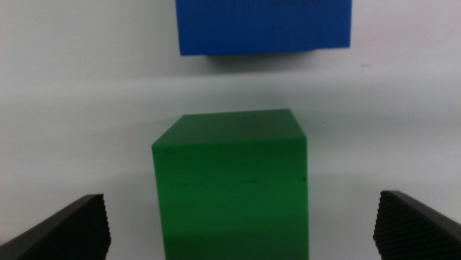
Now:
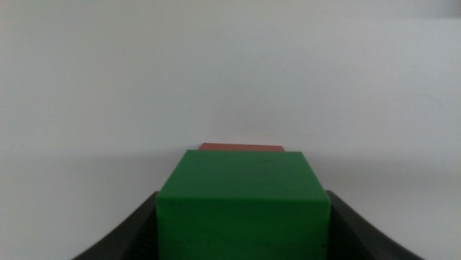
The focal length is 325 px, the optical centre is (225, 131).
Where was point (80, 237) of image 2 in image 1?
out of view
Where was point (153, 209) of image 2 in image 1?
on the gripper
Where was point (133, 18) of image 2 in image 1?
out of view
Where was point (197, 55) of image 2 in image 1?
out of view
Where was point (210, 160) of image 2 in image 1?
moved
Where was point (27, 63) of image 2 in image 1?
out of view
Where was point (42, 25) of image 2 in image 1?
out of view
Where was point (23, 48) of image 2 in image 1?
out of view
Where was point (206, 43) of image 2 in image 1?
out of view
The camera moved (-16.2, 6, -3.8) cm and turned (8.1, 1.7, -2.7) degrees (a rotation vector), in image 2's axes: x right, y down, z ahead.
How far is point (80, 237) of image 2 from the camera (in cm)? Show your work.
In image 1: out of view, so can't triangulate
Estimated depth ≈ 19.9 cm
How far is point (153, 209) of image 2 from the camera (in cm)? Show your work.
In image 1: it moves with the camera, so can't triangulate
Estimated depth ≈ 10.1 cm
